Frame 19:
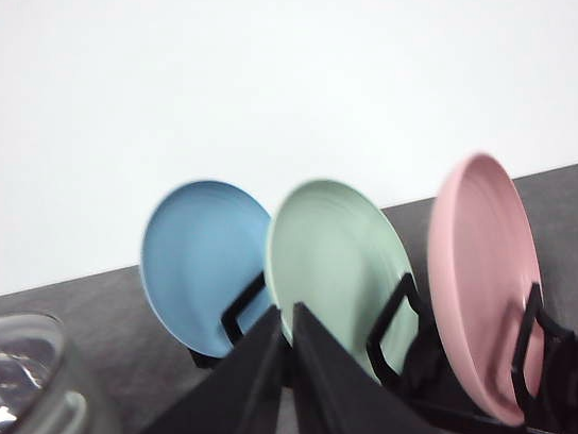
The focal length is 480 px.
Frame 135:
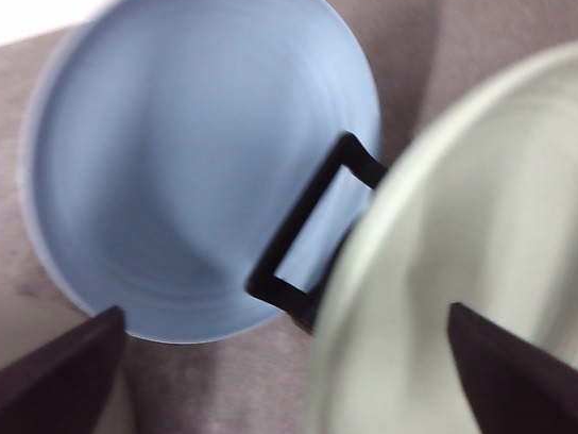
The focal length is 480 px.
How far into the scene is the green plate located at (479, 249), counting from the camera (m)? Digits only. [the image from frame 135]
0.172
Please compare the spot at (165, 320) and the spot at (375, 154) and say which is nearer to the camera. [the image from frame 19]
spot at (165, 320)
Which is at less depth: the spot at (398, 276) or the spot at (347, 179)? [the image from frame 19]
spot at (398, 276)
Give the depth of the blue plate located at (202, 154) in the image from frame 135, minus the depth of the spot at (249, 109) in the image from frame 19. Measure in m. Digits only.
-0.466
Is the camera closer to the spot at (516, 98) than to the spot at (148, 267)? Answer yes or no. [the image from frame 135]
Yes
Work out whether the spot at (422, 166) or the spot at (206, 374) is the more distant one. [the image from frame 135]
spot at (206, 374)
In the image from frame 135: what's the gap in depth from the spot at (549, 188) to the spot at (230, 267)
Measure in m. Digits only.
0.112
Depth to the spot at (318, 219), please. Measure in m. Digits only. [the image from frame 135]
0.307
